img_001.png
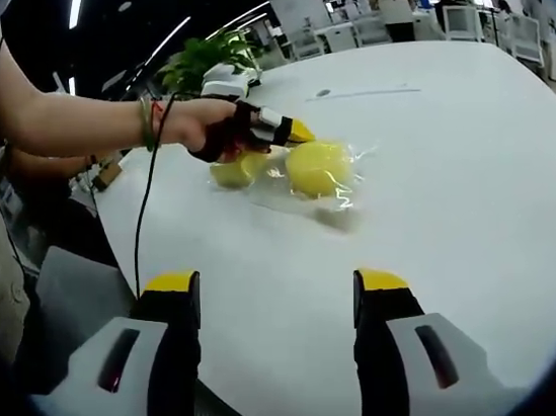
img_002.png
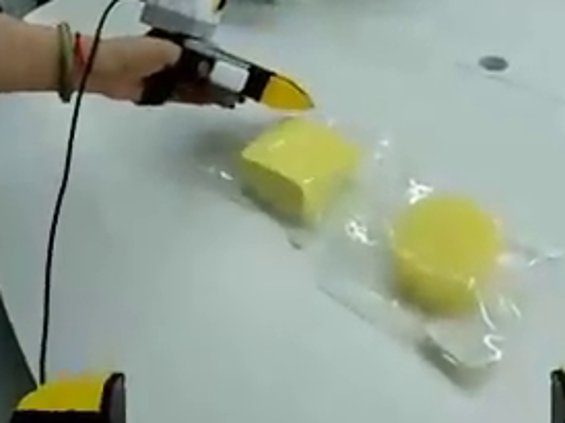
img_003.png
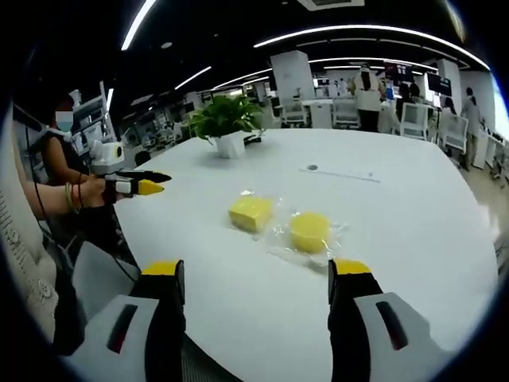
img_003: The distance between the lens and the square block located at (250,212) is 379 millimetres.
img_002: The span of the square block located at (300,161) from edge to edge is 95 millimetres.
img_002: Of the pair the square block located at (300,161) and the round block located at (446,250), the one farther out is the square block.
